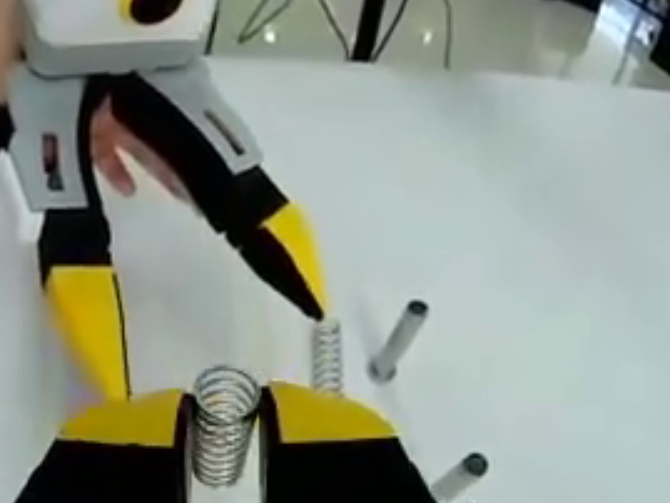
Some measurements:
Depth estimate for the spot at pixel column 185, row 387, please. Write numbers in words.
twenty-six centimetres
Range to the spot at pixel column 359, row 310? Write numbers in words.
thirty-two centimetres
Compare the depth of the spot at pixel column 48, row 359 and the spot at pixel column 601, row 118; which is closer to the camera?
the spot at pixel column 48, row 359
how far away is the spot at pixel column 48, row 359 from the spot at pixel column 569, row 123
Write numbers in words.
fifty-nine centimetres
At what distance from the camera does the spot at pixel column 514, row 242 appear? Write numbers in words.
forty centimetres
